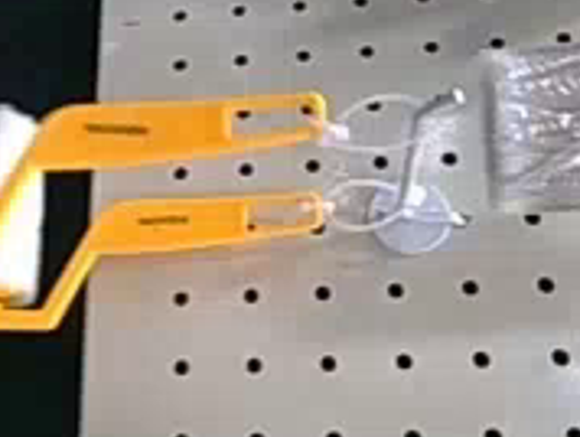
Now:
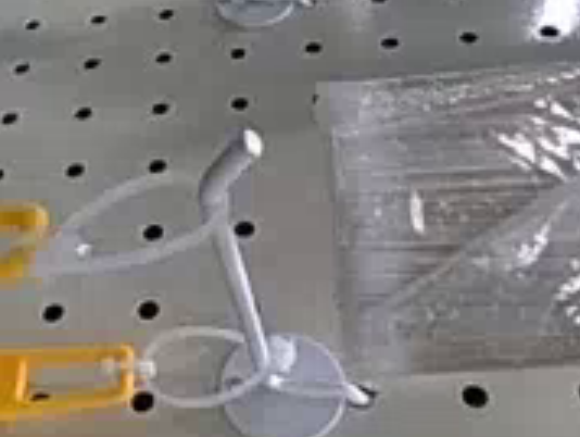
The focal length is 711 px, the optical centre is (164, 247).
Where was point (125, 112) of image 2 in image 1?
[272, 9]
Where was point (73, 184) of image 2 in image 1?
[242, 71]
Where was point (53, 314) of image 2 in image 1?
[246, 171]
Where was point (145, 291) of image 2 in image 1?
[309, 153]
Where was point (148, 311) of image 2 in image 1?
[312, 167]
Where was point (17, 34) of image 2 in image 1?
out of view
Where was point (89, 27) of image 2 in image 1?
out of view
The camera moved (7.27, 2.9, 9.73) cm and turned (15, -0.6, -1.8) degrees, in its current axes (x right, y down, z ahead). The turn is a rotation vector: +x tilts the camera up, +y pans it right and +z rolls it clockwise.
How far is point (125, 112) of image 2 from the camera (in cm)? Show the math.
In image 1: (272, 9)
Lens distortion: small
Without the rotation = (272, 9) rotated by (-15, 0.6, 1.8) degrees = (278, 207)
Disparity in x = 278 - 125 = 153 px
Pixels from centre = 278 - 164 = 114 px
Depth = (focal length × move right - pixels from centre × move ahead) / disparity = (711 × 7.27 - 114 × 9.73) / 153 = (5168.97 - 1109.22) / 153 = 4059.75 / 153 = 26.5 cm
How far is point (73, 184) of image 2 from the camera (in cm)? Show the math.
In image 1: (242, 71)
Lens distortion: small
Without the rotation = (242, 71) rotated by (-15, 0.6, 1.8) degrees = (250, 263)
Disparity in x = 250 - 73 = 177 px
Pixels from centre = 250 - 164 = 86 px
Depth = (focal length × move right - pixels from centre × move ahead) / disparity = (711 × 7.27 - 86 × 9.73) / 177 = (5168.97 - 836.78) / 177 = 4332.19 / 177 = 24.5 cm
